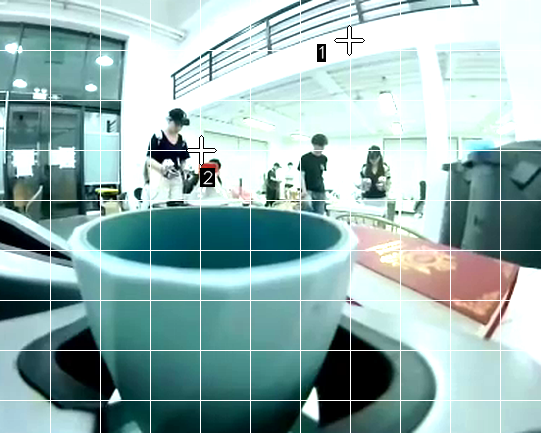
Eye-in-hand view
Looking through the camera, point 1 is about 2.28 meters away.
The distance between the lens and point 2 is 5.64 meters.
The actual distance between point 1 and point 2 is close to 4.56 meters.
